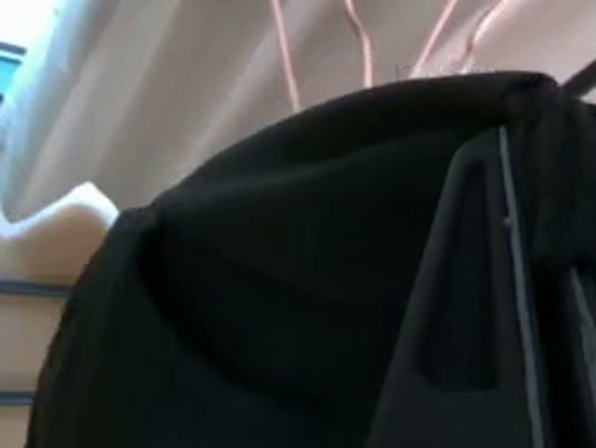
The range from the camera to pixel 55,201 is one hundred thirty-one centimetres.
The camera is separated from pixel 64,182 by one hundred twenty-six centimetres.
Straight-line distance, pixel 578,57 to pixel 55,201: eighty-three centimetres.
